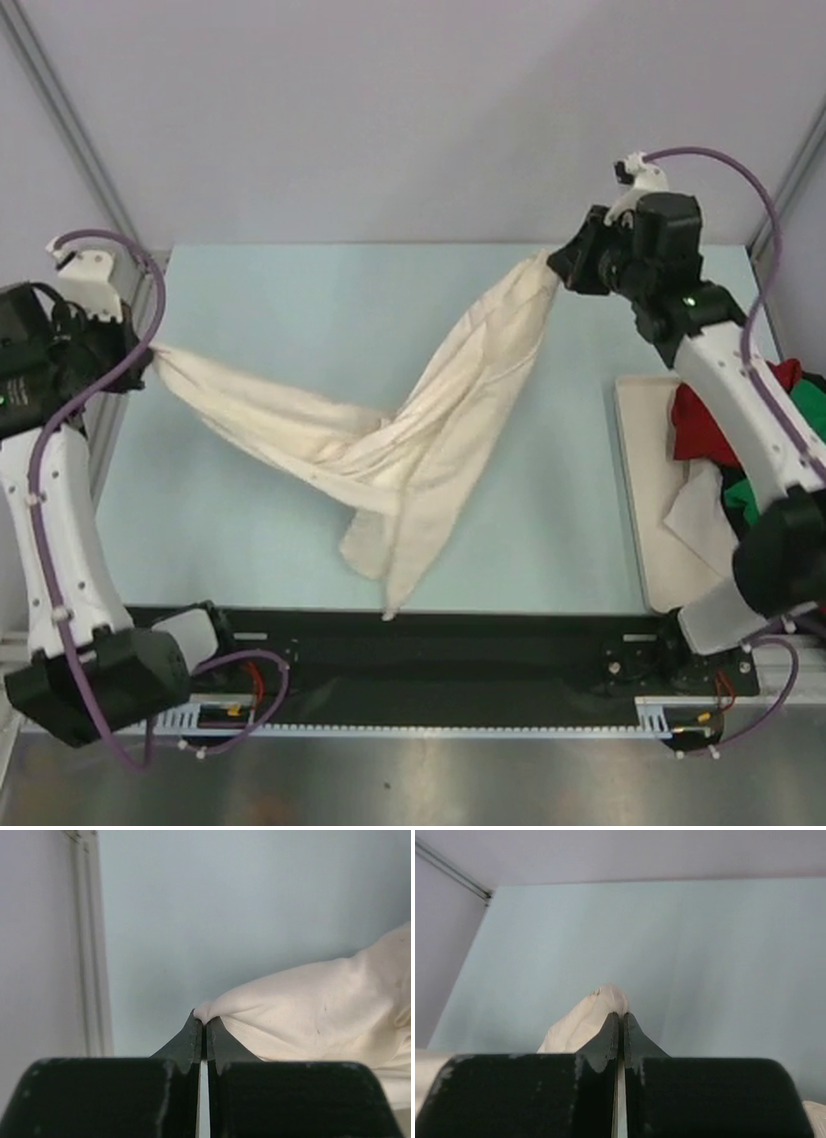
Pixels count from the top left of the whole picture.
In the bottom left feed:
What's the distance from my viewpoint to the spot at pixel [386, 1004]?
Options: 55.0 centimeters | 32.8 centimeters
32.8 centimeters
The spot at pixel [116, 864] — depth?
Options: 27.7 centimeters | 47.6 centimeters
47.6 centimeters
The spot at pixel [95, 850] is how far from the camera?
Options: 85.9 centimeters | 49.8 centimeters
49.8 centimeters
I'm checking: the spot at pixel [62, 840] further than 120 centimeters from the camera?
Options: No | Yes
No
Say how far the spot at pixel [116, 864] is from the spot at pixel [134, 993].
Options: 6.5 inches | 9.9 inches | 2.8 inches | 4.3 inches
9.9 inches
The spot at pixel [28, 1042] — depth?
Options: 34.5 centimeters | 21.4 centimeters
34.5 centimeters
